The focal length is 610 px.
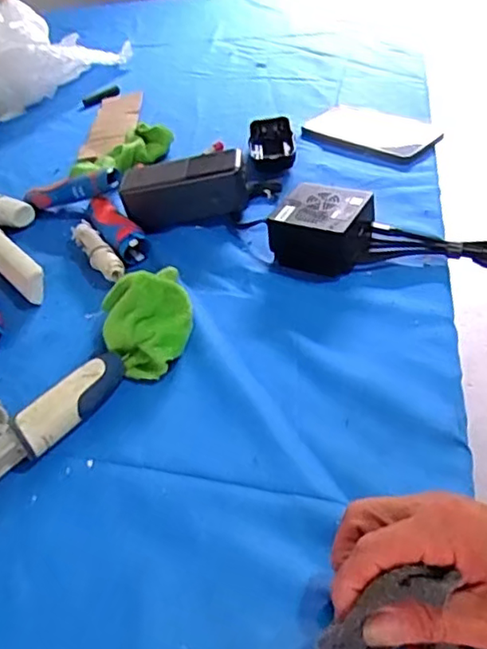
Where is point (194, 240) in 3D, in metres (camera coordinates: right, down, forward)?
(-0.049, -0.085, 0.619)

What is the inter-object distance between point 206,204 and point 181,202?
0.026 metres

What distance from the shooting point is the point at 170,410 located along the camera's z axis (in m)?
0.457

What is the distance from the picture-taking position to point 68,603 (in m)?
0.353

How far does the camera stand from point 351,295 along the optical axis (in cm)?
52.2

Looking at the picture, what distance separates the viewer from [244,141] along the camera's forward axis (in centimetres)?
73.8

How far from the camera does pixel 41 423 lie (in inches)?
17.01

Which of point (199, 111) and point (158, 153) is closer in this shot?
point (158, 153)

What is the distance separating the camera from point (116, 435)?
17.62 inches

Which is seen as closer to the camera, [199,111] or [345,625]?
[345,625]

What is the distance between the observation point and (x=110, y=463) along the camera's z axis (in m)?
0.427

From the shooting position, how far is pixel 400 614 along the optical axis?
0.908 ft

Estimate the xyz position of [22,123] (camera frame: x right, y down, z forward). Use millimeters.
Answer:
(-336, -305, 936)

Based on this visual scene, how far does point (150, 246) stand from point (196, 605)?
1.194ft

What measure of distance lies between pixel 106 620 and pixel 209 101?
29.11 inches

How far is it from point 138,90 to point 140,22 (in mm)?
347

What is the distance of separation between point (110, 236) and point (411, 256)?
0.962 feet

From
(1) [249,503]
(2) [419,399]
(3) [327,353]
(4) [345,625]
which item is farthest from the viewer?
(3) [327,353]

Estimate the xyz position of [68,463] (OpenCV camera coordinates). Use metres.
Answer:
(-0.123, 0.099, 0.431)

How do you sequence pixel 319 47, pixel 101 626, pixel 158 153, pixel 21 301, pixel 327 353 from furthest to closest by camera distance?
pixel 319 47 → pixel 158 153 → pixel 21 301 → pixel 327 353 → pixel 101 626

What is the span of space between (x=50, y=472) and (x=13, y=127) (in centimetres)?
68.3

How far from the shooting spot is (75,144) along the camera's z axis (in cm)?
85.0

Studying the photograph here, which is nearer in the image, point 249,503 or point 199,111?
point 249,503
